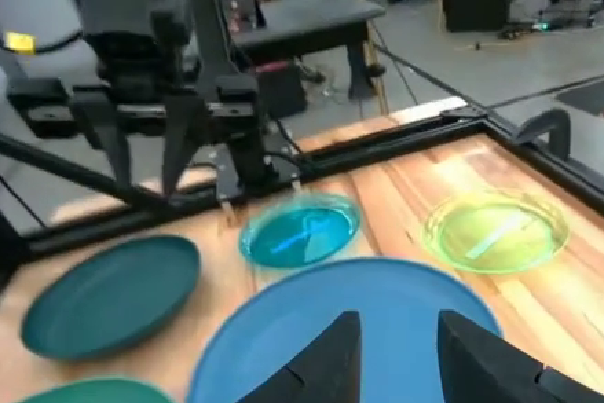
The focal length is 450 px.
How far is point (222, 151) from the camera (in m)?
0.750
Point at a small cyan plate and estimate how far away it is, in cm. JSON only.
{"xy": [300, 235], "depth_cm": 55.6}
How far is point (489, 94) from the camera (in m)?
2.852
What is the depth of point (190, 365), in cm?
41.6
